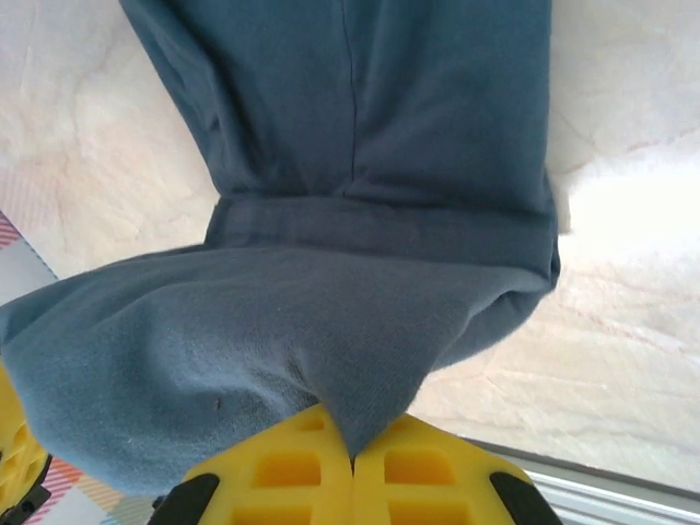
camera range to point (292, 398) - 3.9 in
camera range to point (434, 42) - 6.7 in
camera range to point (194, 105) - 10.4 in
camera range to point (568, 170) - 7.5 in
